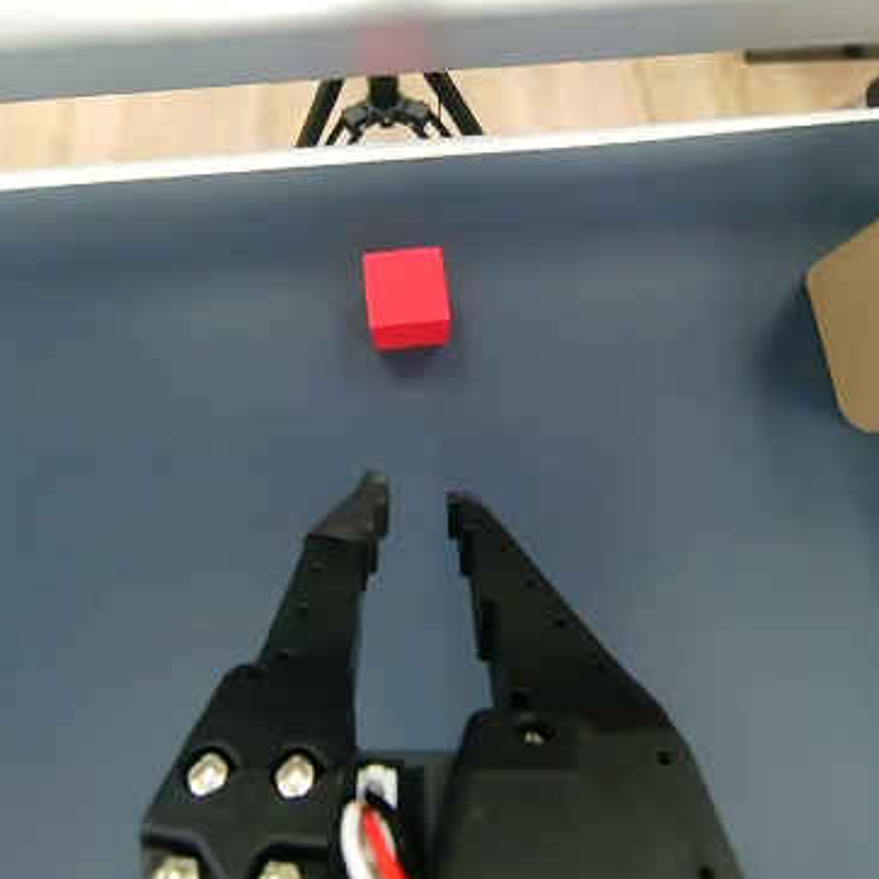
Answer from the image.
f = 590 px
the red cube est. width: 1.3in
